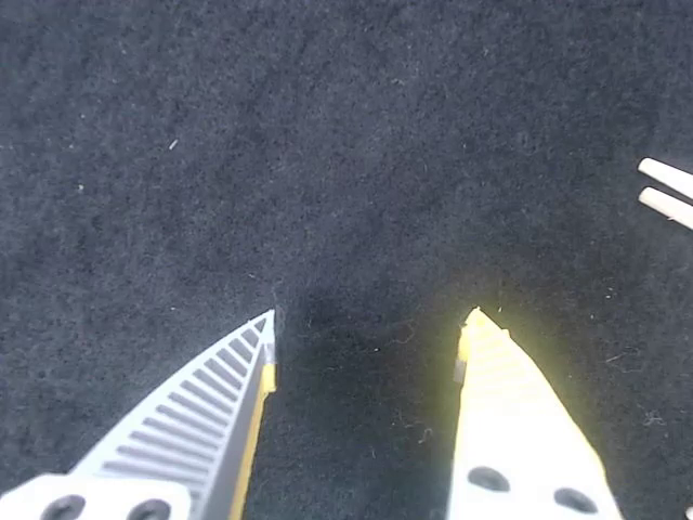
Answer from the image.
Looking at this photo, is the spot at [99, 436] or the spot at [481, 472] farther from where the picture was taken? spot at [99, 436]
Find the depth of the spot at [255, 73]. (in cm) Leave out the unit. 12.6
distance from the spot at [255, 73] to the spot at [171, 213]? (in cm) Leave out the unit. 4.2
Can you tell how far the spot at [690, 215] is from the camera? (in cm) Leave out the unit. 13.6
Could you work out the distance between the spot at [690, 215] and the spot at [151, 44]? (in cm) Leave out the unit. 15.1
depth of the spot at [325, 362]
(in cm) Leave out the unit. 13.5
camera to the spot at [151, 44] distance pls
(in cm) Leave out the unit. 12.4
